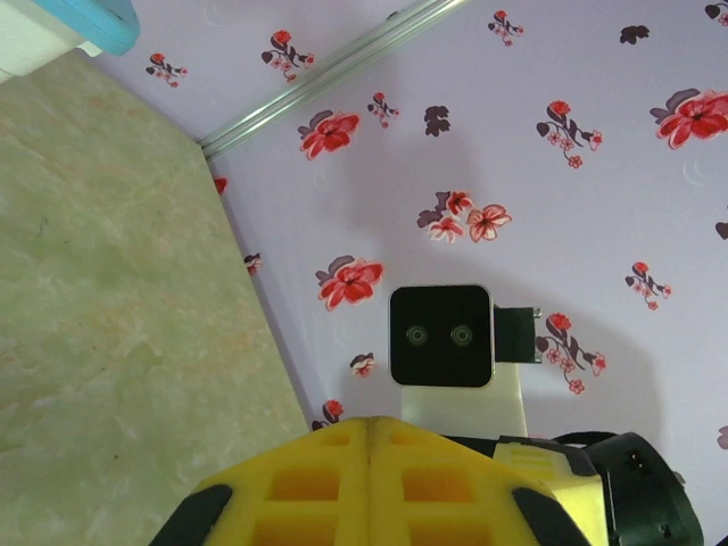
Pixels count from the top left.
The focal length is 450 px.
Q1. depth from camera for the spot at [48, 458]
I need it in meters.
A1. about 0.288m

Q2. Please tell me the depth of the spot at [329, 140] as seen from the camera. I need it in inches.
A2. about 31.9in

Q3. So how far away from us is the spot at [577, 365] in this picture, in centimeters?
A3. about 64.5cm

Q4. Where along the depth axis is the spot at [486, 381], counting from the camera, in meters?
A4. about 0.172m

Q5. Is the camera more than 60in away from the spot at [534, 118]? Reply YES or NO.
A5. NO

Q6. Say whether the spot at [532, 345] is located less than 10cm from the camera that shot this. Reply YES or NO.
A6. NO

